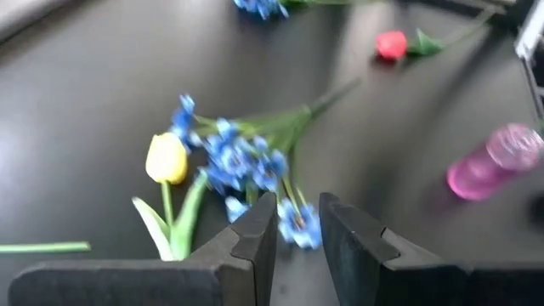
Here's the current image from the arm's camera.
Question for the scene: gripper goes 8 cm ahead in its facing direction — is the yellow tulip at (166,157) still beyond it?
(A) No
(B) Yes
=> B
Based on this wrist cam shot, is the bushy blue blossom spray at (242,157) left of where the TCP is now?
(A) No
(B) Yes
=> B
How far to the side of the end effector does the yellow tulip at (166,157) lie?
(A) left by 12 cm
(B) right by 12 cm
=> A
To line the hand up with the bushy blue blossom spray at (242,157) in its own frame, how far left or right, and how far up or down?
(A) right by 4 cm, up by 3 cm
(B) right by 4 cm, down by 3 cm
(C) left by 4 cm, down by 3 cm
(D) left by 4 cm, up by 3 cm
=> C
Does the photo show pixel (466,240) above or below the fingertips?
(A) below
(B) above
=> A
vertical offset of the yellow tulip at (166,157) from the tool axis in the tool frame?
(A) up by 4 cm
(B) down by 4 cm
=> B
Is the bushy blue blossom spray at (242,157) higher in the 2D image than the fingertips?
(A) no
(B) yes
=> B
